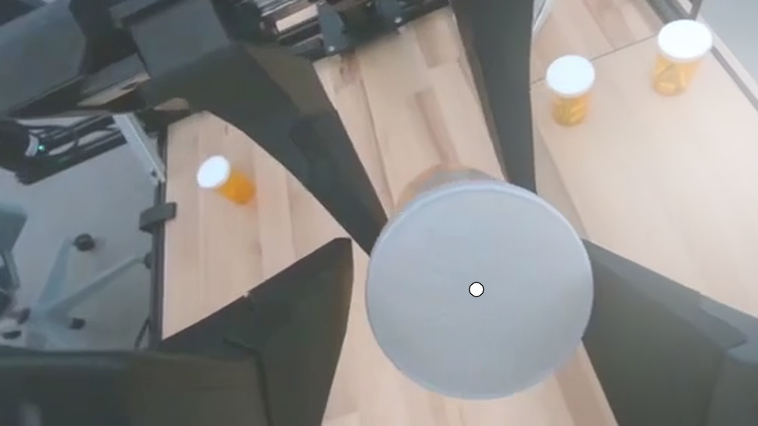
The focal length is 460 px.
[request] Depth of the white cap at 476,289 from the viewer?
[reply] The white cap at 476,289 sits 9.1cm from the camera.
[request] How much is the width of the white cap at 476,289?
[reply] To fit around the white cap at 476,289, the fingers should spread 4.6cm.
